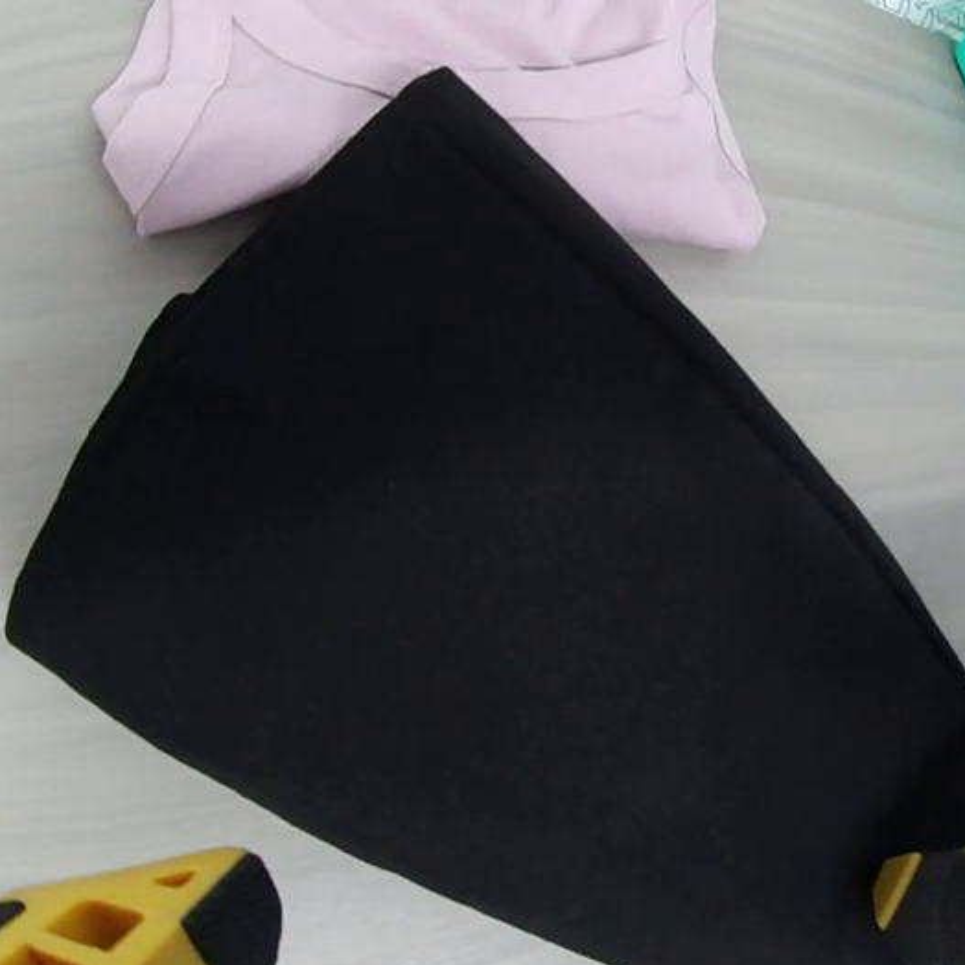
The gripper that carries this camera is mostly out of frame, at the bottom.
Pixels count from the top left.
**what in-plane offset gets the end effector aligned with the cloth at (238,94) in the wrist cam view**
Left by 12.1 cm and up by 12.4 cm

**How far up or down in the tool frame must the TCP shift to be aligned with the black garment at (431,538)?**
Down by 2.6 cm

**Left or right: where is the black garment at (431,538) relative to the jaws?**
Left

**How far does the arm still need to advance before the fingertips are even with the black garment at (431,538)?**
Around 15.8 cm

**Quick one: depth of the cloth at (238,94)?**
Around 20.8 cm

